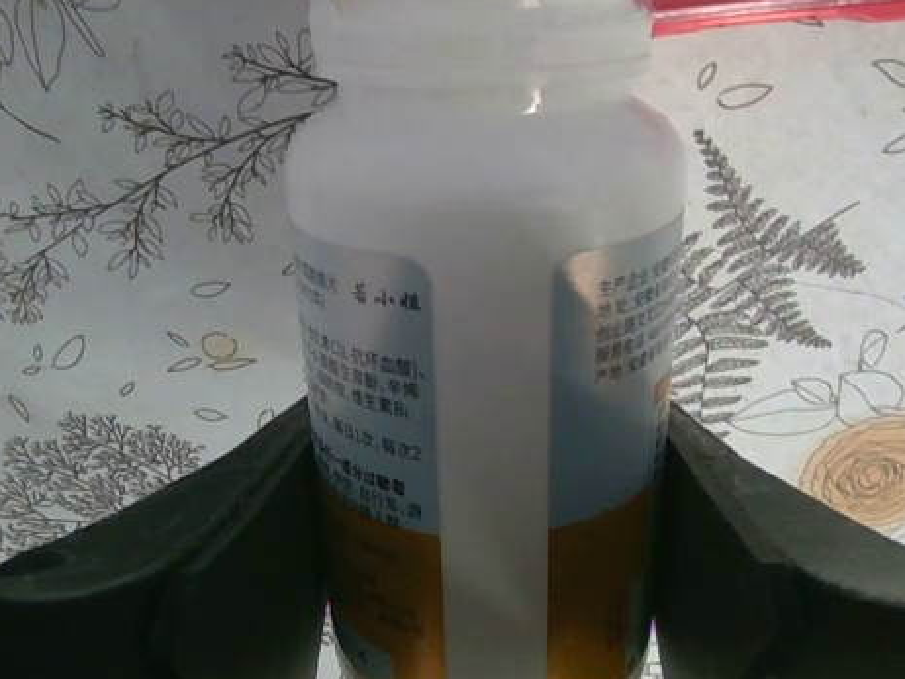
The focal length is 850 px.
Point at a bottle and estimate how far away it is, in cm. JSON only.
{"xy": [484, 165], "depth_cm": 8.5}
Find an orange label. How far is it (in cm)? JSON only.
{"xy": [600, 546], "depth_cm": 10.4}
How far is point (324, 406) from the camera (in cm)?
10.3
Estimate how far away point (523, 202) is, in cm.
8.5
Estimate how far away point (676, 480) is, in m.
0.111
